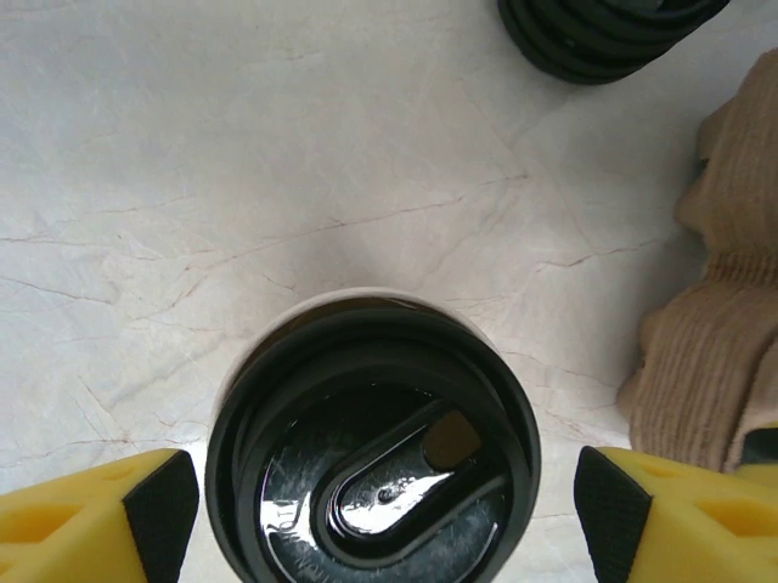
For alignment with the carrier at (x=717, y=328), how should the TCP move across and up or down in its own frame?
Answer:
133 mm to the right / 23 mm down
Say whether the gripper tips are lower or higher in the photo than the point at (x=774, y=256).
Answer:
lower
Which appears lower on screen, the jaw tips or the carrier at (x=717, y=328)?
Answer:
the jaw tips
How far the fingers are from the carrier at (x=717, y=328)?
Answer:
164 mm
